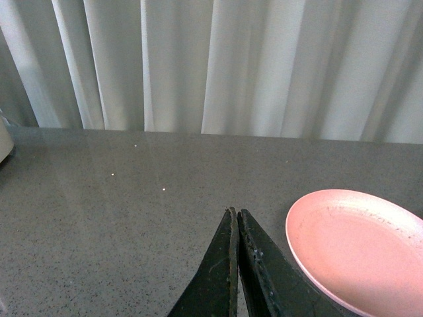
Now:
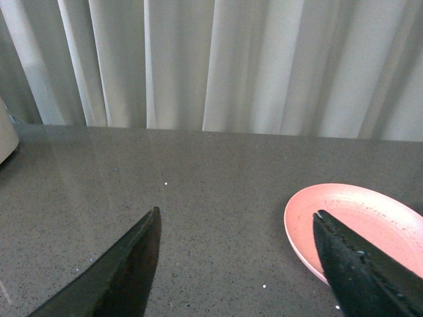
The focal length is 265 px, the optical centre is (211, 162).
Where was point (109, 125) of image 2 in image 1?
[106, 127]
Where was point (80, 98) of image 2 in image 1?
[77, 101]
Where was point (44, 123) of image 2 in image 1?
[40, 126]
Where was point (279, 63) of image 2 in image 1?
[279, 64]
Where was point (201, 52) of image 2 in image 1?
[200, 53]
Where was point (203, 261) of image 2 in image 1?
hidden
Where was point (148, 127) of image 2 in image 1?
[146, 130]
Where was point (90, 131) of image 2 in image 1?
[86, 134]
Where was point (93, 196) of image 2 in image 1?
[89, 203]
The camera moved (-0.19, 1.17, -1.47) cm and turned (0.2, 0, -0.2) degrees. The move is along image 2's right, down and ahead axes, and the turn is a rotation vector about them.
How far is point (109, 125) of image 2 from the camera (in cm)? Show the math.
In image 1: (106, 127)
Lens distortion: small
With the camera's turn undone = (106, 127) rotated by (-0.2, 0, 0.2) degrees = (106, 128)
Parallax in x = 106 - 109 = -3 px, too small to triangulate
Depth by eye ≈ 74.8 cm
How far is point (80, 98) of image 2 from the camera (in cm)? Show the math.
In image 1: (77, 101)
Lens distortion: small
With the camera's turn undone = (77, 101) rotated by (-0.2, 0, 0.2) degrees = (77, 102)
Parallax in y = 102 - 98 = 4 px, too small to triangulate
Depth by eye ≈ 69.7 cm
